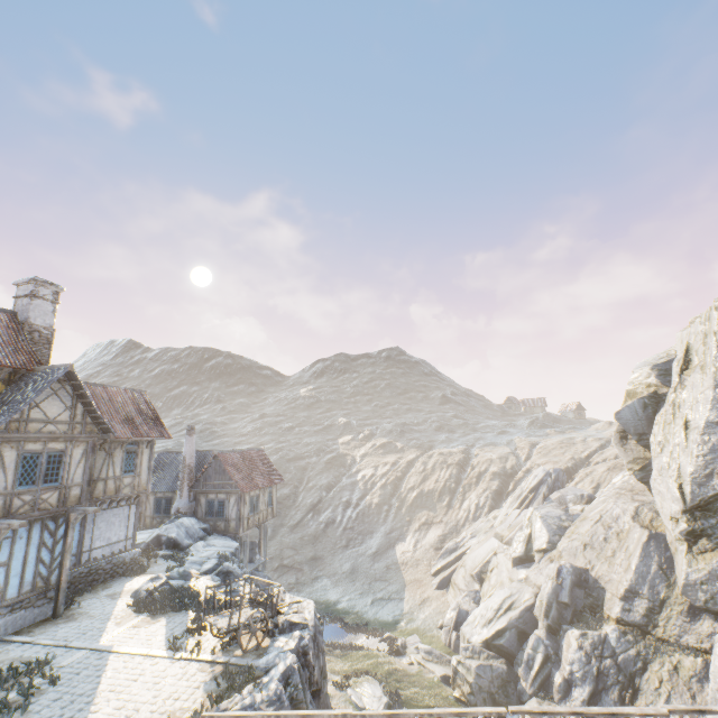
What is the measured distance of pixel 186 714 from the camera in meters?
8.98

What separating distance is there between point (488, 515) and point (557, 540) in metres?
18.5

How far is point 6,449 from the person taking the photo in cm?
1339

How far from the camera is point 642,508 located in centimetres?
2302

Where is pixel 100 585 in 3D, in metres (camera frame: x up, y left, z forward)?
(-11.06, 12.65, 17.56)

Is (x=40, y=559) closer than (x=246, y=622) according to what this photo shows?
No

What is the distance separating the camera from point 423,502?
51844mm

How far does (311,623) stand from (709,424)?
18.5 m

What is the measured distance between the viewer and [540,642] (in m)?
21.2

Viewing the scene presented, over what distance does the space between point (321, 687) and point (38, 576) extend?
39.0 ft

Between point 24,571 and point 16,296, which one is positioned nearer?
point 24,571

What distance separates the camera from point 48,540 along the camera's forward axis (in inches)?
576

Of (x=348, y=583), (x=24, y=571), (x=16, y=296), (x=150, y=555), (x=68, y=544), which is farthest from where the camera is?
(x=348, y=583)

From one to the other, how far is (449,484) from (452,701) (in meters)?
33.9

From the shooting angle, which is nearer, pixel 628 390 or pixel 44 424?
pixel 44 424

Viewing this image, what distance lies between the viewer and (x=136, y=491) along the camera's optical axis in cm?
1969

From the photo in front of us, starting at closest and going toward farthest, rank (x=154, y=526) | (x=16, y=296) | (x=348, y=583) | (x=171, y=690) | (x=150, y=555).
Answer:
(x=171, y=690) < (x=16, y=296) < (x=150, y=555) < (x=154, y=526) < (x=348, y=583)

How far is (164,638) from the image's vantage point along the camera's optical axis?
12.5m

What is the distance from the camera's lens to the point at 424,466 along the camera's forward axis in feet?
200

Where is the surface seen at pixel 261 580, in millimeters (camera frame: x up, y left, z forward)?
(-8134, 3563, 13180)

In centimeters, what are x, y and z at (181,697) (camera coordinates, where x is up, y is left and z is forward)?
(-904, 475, 959)

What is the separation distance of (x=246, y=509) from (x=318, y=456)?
45.1m

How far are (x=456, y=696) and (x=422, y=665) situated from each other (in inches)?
175
